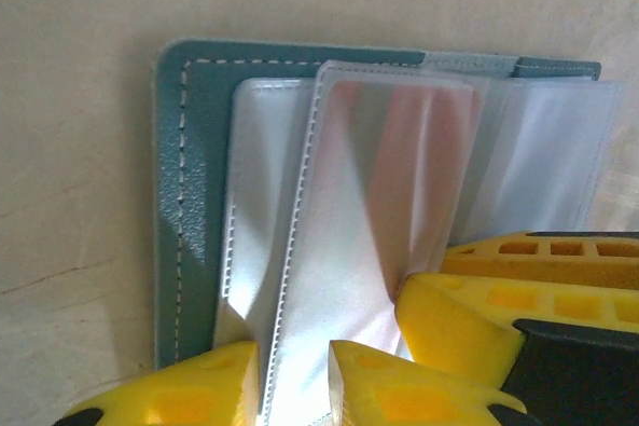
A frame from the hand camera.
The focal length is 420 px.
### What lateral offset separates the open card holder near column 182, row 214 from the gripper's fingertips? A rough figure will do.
Left by 0.02 metres.

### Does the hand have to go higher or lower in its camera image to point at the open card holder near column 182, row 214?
Up.

